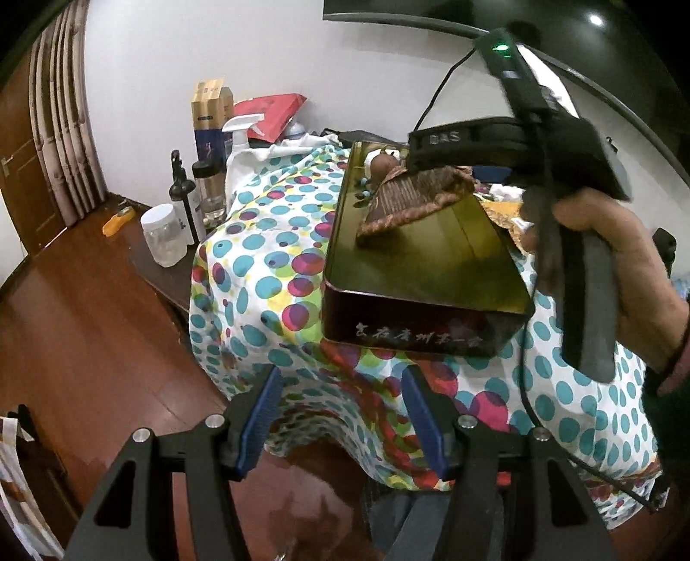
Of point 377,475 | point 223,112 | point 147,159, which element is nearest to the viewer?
point 377,475

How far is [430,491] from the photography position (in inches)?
9.62

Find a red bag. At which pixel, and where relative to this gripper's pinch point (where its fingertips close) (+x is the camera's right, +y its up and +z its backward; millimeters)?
[271,115], offset (-159, 455, -358)

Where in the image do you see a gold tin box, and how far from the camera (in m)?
(413,332), 0.171 m

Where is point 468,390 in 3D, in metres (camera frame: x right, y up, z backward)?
(0.094, -0.068, -0.171)

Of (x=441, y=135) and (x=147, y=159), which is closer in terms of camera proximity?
(x=441, y=135)

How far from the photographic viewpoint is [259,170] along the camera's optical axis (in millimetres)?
426

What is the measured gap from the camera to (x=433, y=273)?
0.166m

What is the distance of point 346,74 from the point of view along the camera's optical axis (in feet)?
1.473

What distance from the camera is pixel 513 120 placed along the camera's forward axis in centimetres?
9.0

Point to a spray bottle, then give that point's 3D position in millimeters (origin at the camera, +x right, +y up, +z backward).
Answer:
(242, 133), at (-194, 323, -425)

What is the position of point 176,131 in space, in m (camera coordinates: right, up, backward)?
(-0.680, 0.689, -0.781)

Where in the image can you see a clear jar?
[166, 235]

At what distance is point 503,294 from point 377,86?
0.552 metres

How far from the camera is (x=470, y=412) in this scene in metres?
0.160

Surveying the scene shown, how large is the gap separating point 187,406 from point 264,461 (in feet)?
0.994

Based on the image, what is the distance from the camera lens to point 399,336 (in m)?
0.176

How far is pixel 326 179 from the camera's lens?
0.378 m

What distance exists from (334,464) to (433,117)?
893 mm

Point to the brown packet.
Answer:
(413, 194)

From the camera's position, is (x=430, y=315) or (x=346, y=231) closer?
(x=430, y=315)

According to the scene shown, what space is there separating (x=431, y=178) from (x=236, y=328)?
0.213 m
